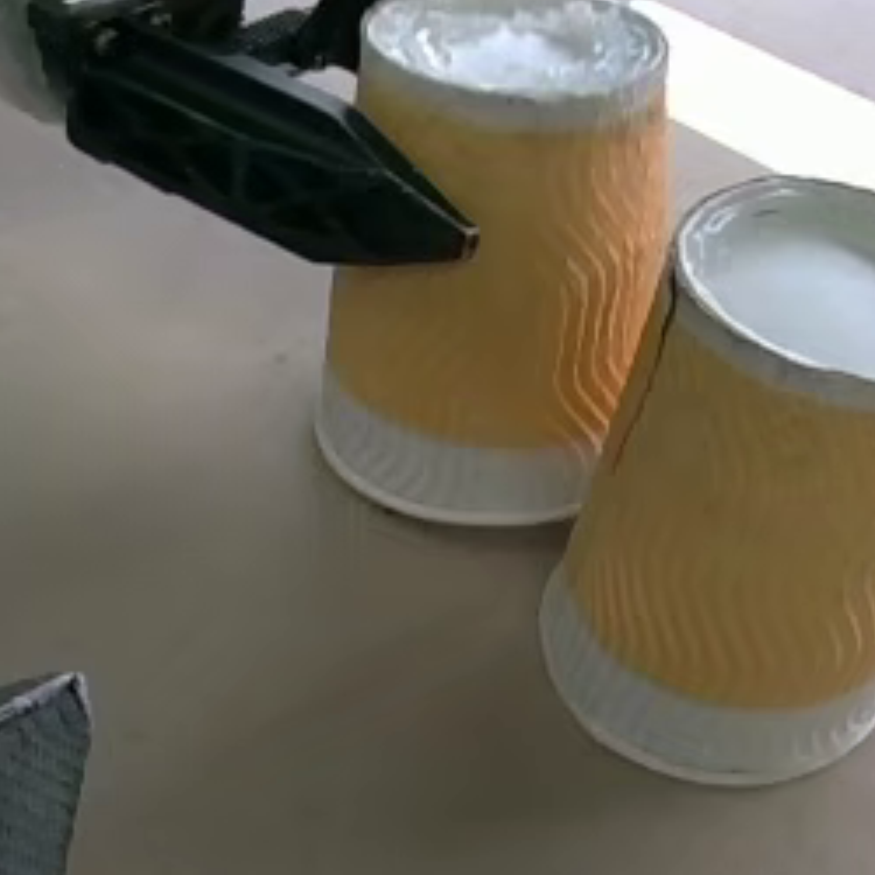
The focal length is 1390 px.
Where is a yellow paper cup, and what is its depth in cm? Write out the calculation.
Position in the image: (733, 596)
Edges: (674, 775), (868, 194)
Apparent size = sqrt((868 - 674)^2 + (775 - 194)^2) = 613 px
Physical size: about 10.3 cm
Depth = focal length * physical size / apparent size = 1390 * 10.3 / 613 = 23.4 cm
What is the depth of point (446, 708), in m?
0.246
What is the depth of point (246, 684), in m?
0.246
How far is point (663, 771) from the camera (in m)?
0.239
